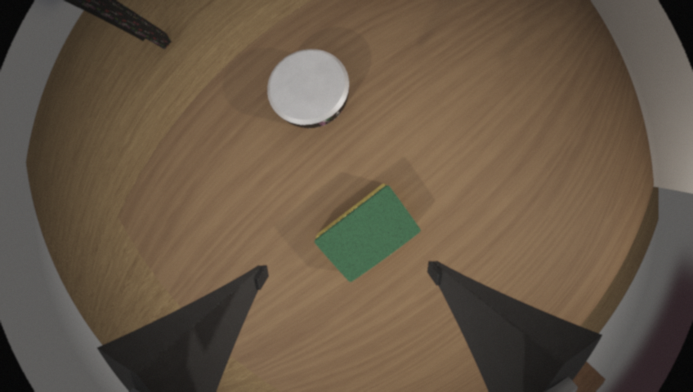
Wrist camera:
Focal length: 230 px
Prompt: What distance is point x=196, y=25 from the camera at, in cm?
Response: 102.3 cm.

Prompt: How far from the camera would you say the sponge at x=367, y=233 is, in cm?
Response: 23.9 cm.

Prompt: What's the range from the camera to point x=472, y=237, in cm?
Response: 26.8 cm.

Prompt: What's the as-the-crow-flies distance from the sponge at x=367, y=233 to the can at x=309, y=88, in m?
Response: 0.160 m.

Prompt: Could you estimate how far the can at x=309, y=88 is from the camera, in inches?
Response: 8.2 in.

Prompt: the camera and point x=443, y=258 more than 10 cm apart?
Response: Yes.

